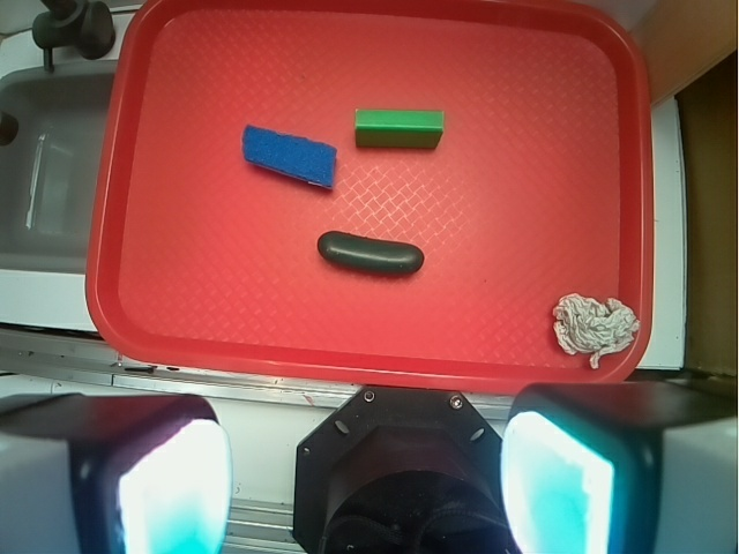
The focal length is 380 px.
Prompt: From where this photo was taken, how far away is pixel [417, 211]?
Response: 29.0 cm.

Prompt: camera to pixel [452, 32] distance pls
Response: 29.7 cm.

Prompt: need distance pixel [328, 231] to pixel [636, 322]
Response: 23.6 cm.

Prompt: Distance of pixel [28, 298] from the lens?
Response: 29.7 cm.

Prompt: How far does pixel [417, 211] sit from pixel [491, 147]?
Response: 7.7 cm.

